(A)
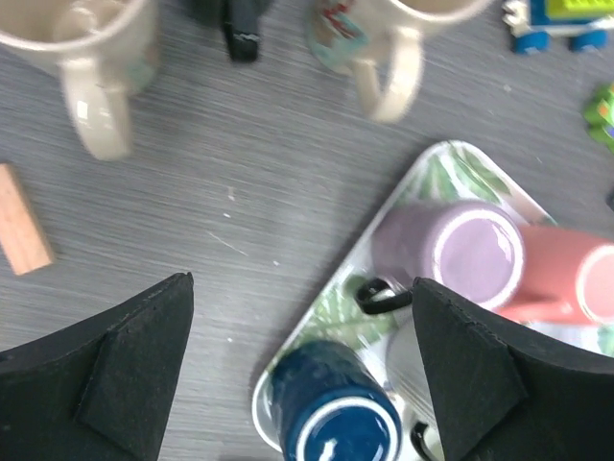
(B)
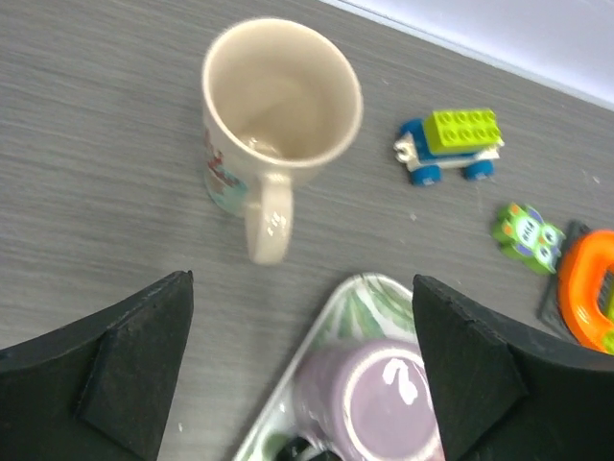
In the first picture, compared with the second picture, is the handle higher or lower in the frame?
higher
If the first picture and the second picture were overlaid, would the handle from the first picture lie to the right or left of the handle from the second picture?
left
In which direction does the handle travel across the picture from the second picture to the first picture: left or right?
left
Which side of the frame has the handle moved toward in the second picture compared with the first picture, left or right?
right
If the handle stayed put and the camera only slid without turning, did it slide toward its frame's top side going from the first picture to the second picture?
yes
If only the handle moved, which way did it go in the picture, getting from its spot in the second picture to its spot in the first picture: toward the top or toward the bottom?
toward the top
